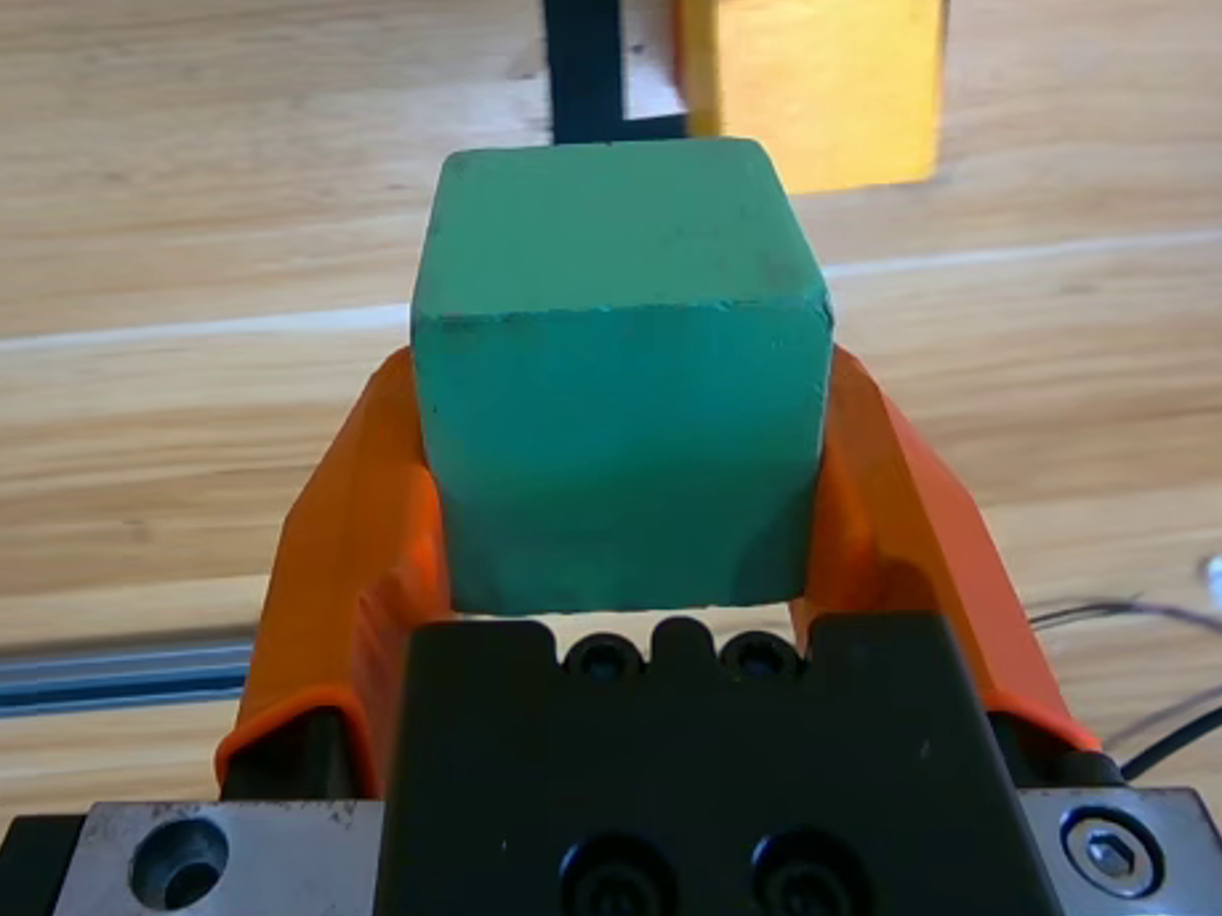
Is the teal-green cube located at (616,371) thinner than 7 centimeters across? (Y/N)
Y
With respect to the picture, does the teal-green cube located at (616,371) head down or up to reach the rectangular block located at (815,73)?
Up
Going by the image alone, is the teal-green cube located at (616,371) on the right or the left of the rectangular block located at (815,73)?
Left
Is the teal-green cube located at (616,371) a place that the rectangular block located at (815,73) reaches by moving closer to the camera or farther from the camera?
Closer
